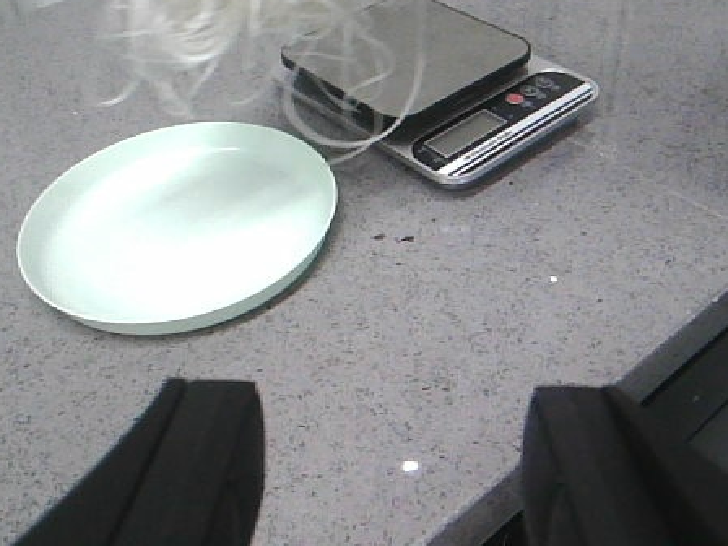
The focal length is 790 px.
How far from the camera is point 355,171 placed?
20.41 inches

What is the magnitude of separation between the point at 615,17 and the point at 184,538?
647 mm

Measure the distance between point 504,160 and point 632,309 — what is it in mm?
130

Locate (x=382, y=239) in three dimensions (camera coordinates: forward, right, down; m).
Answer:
(0.467, 0.011, -0.020)

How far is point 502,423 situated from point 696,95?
0.313m

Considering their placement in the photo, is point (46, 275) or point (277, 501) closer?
point (277, 501)

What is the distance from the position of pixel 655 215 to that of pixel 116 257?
316 millimetres

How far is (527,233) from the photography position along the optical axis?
18.08 inches

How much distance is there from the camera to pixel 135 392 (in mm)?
403

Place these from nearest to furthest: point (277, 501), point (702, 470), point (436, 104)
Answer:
1. point (702, 470)
2. point (277, 501)
3. point (436, 104)

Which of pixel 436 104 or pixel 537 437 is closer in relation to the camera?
pixel 537 437

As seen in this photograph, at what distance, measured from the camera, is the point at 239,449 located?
0.098 metres

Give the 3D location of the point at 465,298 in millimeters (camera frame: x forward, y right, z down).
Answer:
(427, 55, 14)

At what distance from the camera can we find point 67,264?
46.8cm

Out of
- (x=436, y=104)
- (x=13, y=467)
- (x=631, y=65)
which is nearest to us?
(x=13, y=467)

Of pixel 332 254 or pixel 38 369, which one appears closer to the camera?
pixel 38 369

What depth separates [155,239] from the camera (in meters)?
0.481

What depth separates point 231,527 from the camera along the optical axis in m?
0.094

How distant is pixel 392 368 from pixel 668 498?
314mm

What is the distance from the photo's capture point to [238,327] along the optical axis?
42.7 centimetres

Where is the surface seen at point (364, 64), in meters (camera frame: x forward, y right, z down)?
(0.548, 0.001, -0.145)

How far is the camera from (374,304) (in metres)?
0.430

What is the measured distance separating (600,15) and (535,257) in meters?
0.303
